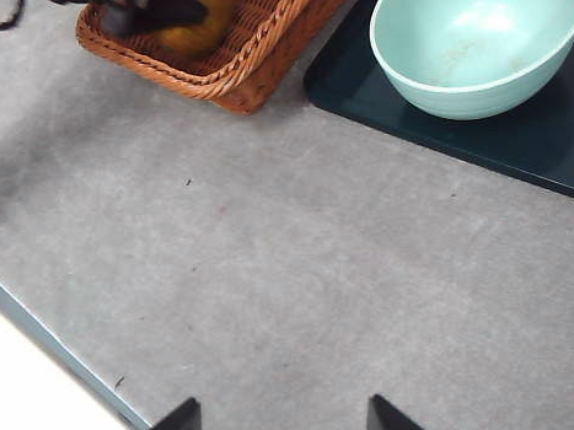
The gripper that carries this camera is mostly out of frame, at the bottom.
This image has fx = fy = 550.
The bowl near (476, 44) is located 0.33 metres from the end effector's fingertips.
